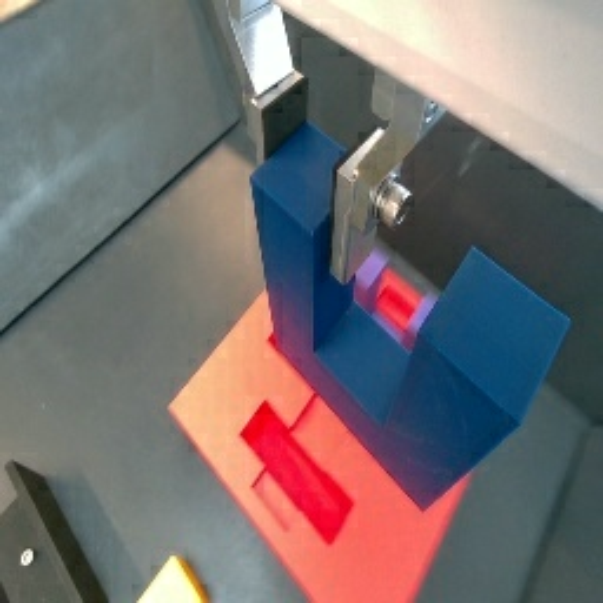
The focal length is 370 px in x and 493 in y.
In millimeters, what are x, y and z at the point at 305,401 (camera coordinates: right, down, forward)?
(9, 70, 340)

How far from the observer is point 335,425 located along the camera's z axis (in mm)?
337

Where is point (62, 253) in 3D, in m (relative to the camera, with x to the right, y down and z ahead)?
(-0.290, -0.045, 0.455)

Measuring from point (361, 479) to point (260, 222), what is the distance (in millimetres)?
228

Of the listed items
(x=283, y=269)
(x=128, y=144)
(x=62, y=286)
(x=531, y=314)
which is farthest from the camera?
(x=128, y=144)

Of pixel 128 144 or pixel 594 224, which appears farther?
pixel 128 144

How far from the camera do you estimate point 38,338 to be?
0.43m

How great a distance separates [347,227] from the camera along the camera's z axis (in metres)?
0.12

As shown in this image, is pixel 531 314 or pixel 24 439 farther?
pixel 24 439

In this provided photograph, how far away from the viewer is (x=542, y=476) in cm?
36.6

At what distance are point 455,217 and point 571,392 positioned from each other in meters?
0.18

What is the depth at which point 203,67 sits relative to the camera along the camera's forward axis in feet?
1.78

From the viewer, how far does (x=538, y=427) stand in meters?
0.39

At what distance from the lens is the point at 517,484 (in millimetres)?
363

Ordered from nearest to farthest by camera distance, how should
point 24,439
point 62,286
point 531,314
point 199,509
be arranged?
point 531,314 < point 199,509 < point 24,439 < point 62,286

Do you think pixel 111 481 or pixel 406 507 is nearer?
pixel 406 507

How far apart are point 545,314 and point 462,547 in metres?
0.31

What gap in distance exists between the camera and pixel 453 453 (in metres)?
0.12

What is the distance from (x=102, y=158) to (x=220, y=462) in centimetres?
34.6

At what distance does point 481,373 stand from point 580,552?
0.34 m

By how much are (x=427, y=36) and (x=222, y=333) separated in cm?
38.5

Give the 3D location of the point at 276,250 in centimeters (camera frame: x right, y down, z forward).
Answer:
(-0.7, -1.5, 14.7)

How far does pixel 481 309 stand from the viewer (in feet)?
0.34
